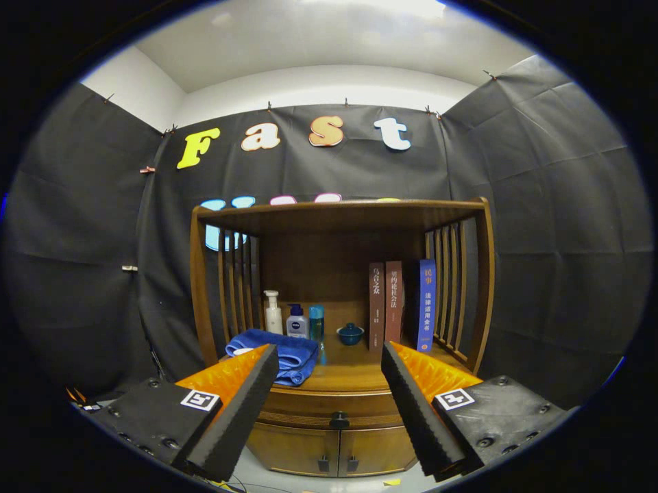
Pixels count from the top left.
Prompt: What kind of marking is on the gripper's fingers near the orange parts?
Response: There are square black-and-white markers on them.

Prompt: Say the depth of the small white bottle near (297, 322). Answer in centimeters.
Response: Depth: 57.0 cm.

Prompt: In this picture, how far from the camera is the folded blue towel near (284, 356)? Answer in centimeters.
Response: Roughly 37.8 cm.

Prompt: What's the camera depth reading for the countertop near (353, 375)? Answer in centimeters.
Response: Close to 38.4 cm.

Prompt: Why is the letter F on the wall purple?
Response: It's actually yellow.

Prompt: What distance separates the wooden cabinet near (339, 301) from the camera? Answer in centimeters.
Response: Depth: 66.7 cm.

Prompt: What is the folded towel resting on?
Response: The towel is resting on the wooden cabinet's surface, in front of the bottles.

